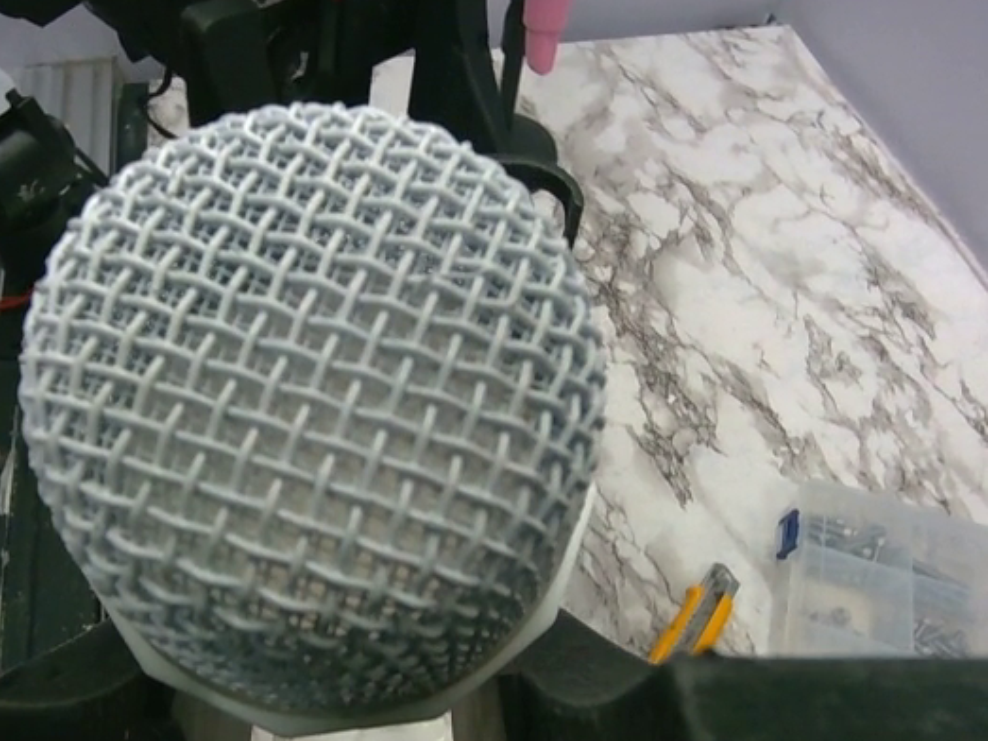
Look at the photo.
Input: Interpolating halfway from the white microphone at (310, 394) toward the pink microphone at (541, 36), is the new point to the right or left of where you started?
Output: Right
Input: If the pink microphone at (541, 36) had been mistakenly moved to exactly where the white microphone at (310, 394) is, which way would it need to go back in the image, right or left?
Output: Right
